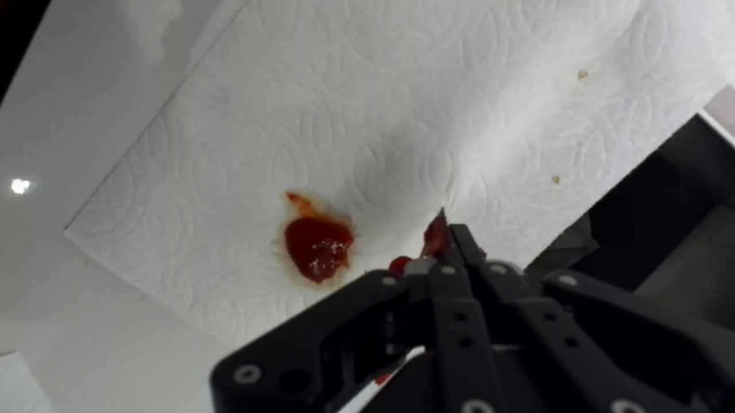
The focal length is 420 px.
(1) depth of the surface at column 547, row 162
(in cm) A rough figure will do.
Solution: 20 cm
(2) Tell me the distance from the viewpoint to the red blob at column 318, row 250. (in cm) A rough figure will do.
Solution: 21 cm
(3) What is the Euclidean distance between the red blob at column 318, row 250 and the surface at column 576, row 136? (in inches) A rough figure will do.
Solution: 5 in
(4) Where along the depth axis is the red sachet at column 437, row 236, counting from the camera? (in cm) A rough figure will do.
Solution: 15 cm
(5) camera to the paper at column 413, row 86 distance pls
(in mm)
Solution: 190 mm
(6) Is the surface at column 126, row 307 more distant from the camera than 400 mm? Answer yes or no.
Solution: no
